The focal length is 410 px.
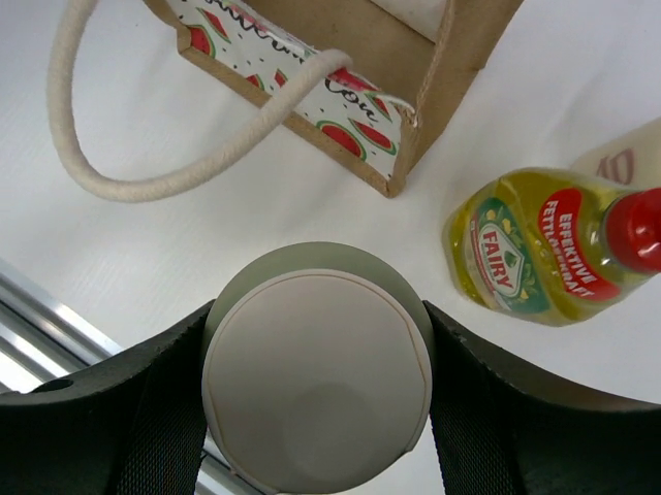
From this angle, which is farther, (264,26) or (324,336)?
(264,26)

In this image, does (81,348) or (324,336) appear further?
(81,348)

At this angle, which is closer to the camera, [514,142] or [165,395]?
[165,395]

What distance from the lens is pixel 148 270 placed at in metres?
0.34

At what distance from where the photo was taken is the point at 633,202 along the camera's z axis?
148mm

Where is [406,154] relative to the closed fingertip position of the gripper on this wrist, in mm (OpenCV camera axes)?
(48, -77, 89)

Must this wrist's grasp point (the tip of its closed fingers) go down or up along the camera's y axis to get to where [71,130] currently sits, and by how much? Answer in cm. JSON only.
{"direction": "up", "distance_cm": 7.5}

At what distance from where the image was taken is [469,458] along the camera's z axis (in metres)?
0.09

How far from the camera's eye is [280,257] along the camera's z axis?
0.356 ft

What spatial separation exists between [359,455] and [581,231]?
0.14 m

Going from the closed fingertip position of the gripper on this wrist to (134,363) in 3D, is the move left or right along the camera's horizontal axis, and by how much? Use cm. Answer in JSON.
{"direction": "left", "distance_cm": 3.9}

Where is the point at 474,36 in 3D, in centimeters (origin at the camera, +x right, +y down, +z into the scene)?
(8.1, -12.1, 22.6)

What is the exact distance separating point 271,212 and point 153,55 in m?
0.17

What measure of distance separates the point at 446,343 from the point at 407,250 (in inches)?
9.01

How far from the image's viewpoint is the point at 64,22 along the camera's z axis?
180mm

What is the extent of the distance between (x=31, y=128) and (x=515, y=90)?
417mm

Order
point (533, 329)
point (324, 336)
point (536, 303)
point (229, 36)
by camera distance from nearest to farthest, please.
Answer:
1. point (324, 336)
2. point (536, 303)
3. point (229, 36)
4. point (533, 329)

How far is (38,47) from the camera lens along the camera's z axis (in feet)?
1.15

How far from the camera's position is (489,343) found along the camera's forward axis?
10.0cm

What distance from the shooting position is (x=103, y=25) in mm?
349

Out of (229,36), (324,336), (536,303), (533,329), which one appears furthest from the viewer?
(533,329)

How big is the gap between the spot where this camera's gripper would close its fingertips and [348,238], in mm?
190

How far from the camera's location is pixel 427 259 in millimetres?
334

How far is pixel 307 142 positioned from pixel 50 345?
275 millimetres

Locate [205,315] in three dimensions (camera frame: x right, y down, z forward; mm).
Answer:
(-39, 20, 124)

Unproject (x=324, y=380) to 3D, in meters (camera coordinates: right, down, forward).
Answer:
(-0.001, 0.028, 0.088)

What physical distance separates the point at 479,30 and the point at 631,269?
0.493 ft
